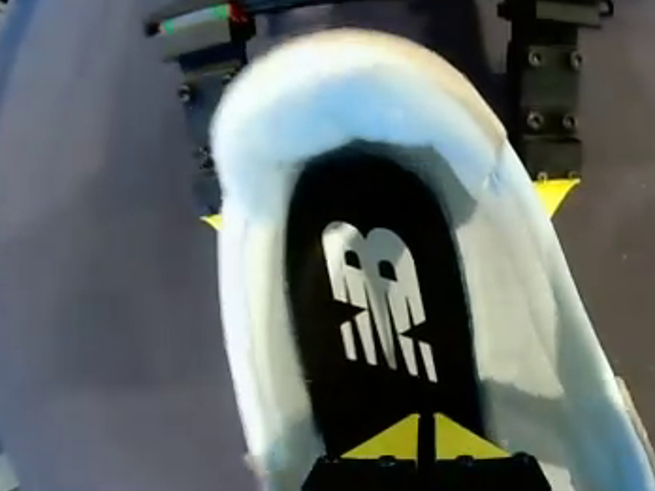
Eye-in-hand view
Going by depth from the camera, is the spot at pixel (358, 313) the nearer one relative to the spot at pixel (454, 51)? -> Yes
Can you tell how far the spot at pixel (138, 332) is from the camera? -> 19.9 centimeters
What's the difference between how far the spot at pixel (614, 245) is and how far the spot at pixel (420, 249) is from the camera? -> 2.1 centimeters
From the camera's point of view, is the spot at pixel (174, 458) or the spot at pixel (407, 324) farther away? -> The spot at pixel (174, 458)
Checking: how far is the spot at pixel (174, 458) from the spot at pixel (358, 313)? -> 15.7 centimeters
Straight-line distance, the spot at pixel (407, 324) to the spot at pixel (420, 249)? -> 2.5 centimeters
